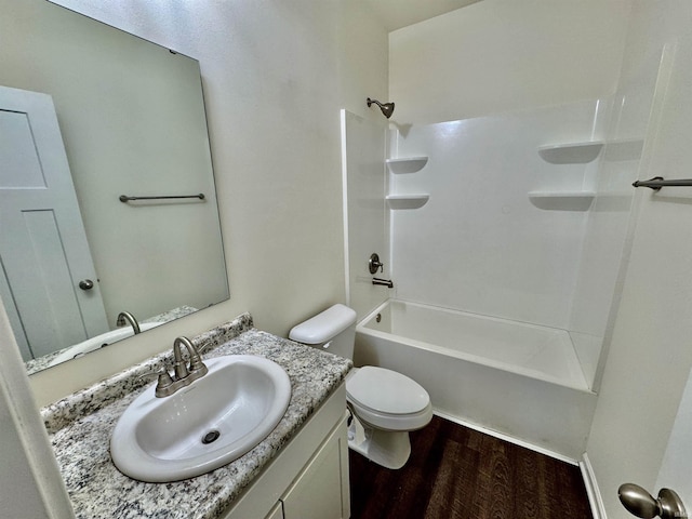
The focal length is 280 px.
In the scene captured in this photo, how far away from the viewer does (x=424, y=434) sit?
67.5 inches

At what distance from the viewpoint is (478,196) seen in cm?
213

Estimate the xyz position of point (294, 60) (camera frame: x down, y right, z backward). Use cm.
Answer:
(-95, -24, -134)

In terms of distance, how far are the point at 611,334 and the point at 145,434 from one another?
1.81 metres

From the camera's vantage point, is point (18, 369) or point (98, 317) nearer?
point (18, 369)

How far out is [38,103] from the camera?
682mm

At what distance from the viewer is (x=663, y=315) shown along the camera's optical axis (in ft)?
2.83

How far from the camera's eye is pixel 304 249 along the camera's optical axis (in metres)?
1.52

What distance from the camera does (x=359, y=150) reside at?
1.90m

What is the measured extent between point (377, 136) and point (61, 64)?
177 cm

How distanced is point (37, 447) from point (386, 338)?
1.76 m

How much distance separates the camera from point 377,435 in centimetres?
155

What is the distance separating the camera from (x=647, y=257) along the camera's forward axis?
103 cm

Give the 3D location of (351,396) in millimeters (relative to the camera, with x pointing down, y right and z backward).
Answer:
(713, 31, -1476)

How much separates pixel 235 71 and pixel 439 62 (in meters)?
1.65

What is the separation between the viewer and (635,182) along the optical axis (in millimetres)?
1141

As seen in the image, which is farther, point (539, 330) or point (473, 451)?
point (539, 330)

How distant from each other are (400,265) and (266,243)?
151 cm

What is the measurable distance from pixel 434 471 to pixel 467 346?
1.04m

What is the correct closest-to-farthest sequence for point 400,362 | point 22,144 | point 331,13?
point 22,144 < point 331,13 < point 400,362

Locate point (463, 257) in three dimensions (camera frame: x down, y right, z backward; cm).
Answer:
(-1, 94, -227)

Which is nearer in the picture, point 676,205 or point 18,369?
point 18,369

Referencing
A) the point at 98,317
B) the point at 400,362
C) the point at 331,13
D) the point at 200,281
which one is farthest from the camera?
the point at 400,362
